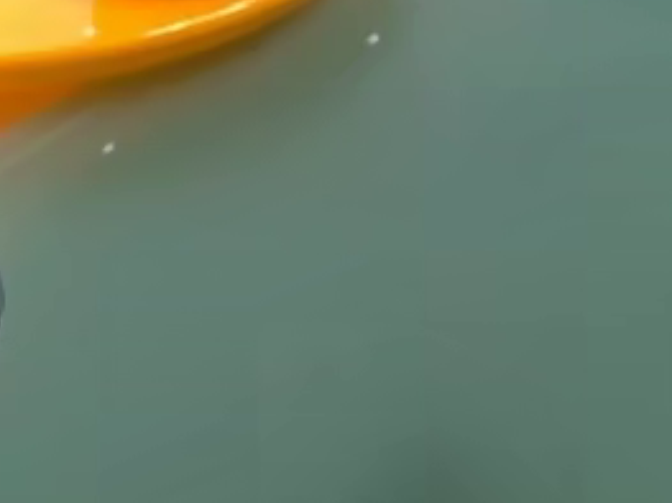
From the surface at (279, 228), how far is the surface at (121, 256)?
About 0.028m, straight-line.
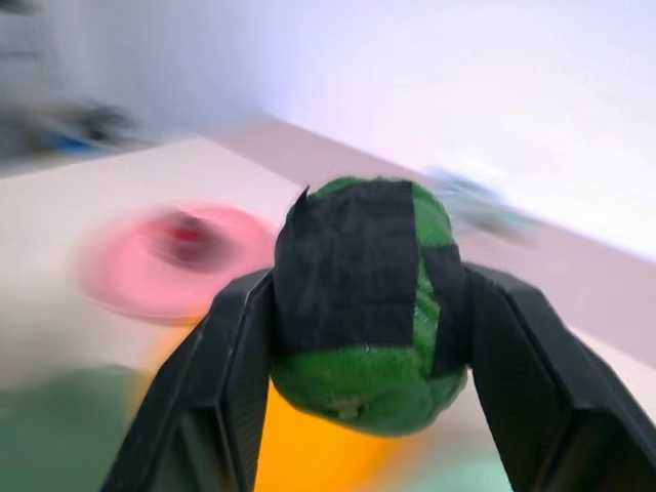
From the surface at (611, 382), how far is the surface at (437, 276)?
About 0.035m, straight-line.
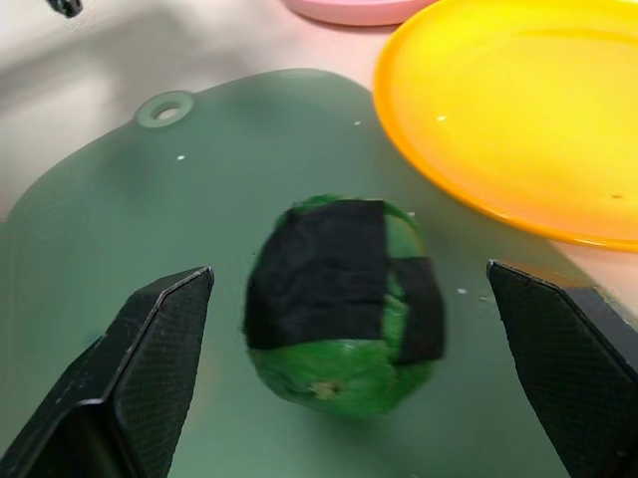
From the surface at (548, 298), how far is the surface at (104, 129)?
About 0.243m, straight-line.
